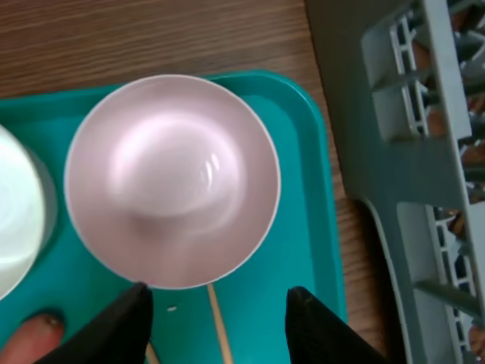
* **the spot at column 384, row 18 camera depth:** 17 cm.
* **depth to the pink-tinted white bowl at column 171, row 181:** 22 cm.
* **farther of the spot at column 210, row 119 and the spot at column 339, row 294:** The spot at column 339, row 294.
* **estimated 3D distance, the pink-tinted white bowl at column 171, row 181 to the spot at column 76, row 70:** 10 cm.
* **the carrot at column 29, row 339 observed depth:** 19 cm.
